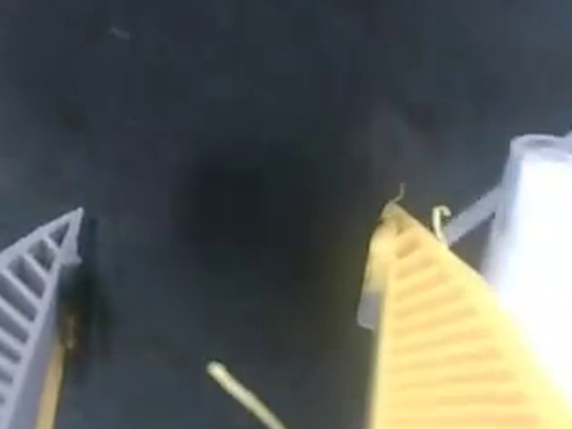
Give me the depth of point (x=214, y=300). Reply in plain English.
Along the camera's viewing axis, point (x=214, y=300) is 16 cm out.
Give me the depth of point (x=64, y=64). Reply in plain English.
Along the camera's viewing axis, point (x=64, y=64) is 14 cm out.
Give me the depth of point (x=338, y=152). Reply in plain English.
Along the camera's viewing axis, point (x=338, y=152) is 15 cm out.
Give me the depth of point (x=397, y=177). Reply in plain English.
Along the camera's viewing axis, point (x=397, y=177) is 15 cm out.
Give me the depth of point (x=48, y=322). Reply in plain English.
Along the camera's viewing axis, point (x=48, y=322) is 11 cm out.
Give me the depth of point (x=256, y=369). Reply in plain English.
Along the camera's viewing axis, point (x=256, y=369) is 16 cm out.
